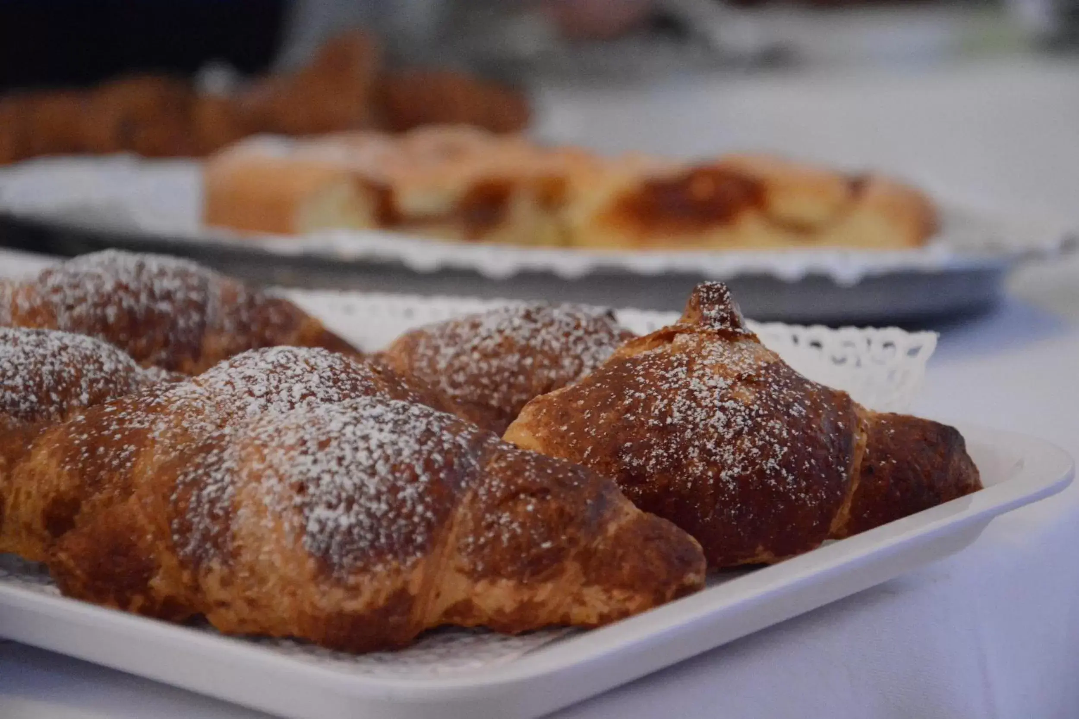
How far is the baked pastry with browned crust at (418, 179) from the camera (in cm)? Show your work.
Edges: (202, 176), (570, 193)
Actual size ≈ 17.6 cm
Size in the image = √((570 - 202)² + (193 - 176)²) = 368 px
Focal length ≈ 2510 px
Depth = focal length × actual size / size in the image = 2510 × 17.6 / 368 = 120.0 cm
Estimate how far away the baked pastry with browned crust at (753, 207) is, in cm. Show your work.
Edges: (571, 209), (936, 209)
Actual size ≈ 16.1 cm
Size in the image = 936 - 571 = 365 px
Depth = focal length × actual size / size in the image = 2510 × 16.1 / 365 = 110.7 cm
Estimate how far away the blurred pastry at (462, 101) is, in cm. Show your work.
Edges: (376, 98), (528, 102)
Actual size ≈ 11.8 cm
Size in the image = √((528 - 376)² + (102 - 98)²) = 152 px
Depth = focal length × actual size / size in the image = 2510 × 11.8 / 152 = 194.9 cm
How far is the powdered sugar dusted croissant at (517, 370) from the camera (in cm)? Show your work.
Edges: (377, 359), (632, 334)
Actual size ≈ 5.7 cm
Size in the image = √((632 - 377)² + (359 - 334)²) = 256 px
Depth = focal length × actual size / size in the image = 2510 × 5.7 / 256 = 55.9 cm
